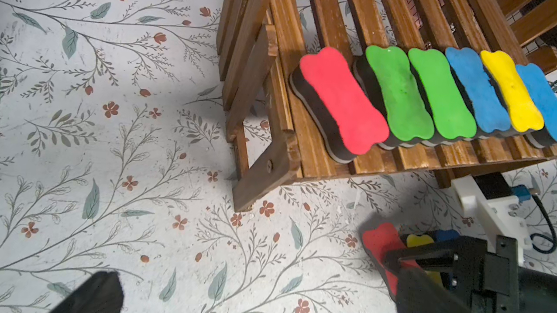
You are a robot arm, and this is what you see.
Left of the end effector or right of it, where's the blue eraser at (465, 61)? Right!
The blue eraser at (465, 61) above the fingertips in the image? Yep.
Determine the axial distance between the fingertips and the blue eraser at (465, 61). About 0.174 m, forward only.
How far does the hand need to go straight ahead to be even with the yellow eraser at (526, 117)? Around 0.147 m to go.
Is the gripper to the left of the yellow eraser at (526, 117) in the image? Yep
